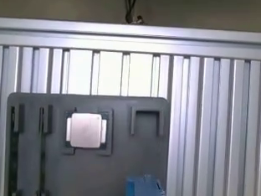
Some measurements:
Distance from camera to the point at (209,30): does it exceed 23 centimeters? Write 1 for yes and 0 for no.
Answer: 1
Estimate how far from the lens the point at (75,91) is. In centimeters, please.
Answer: 42.7 centimeters or so.
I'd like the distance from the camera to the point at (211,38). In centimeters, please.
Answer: It's 43.8 centimeters away.
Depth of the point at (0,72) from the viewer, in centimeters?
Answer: Roughly 42.9 centimeters from the viewpoint.
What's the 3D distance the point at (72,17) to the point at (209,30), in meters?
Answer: The distance is about 0.951 meters.
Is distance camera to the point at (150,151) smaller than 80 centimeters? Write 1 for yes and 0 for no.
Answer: 1
